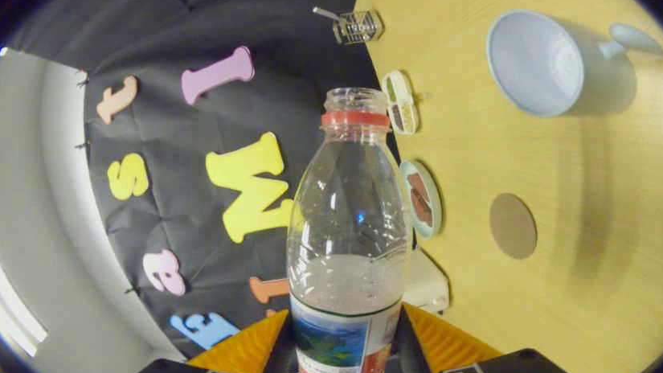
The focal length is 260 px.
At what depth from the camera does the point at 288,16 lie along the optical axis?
781mm

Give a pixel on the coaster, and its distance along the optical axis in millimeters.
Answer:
(513, 226), 325 millimeters

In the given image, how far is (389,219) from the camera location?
0.10 m

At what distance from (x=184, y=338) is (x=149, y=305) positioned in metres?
0.28

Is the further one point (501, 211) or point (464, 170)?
point (464, 170)

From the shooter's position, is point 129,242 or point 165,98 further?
point 129,242

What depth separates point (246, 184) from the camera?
880 millimetres

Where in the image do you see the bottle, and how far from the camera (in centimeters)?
[347, 243], 10.2 centimeters

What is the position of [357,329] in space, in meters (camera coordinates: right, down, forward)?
(0.011, 0.072, 0.100)

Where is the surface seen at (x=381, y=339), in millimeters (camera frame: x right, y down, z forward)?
(24, 85, 106)

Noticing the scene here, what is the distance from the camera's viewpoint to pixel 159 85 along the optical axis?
0.85m

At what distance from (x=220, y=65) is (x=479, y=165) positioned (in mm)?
916

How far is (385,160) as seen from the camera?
11.0 cm

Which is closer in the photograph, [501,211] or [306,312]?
[306,312]

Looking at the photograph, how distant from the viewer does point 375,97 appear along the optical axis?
110 mm

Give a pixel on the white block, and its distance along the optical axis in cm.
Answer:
(429,284), 54.4 cm

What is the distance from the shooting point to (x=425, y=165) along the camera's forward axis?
583mm

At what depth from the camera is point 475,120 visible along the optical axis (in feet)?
1.17

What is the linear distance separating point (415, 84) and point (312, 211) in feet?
1.65

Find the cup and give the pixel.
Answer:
[538,63]

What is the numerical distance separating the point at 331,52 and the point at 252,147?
1.513ft
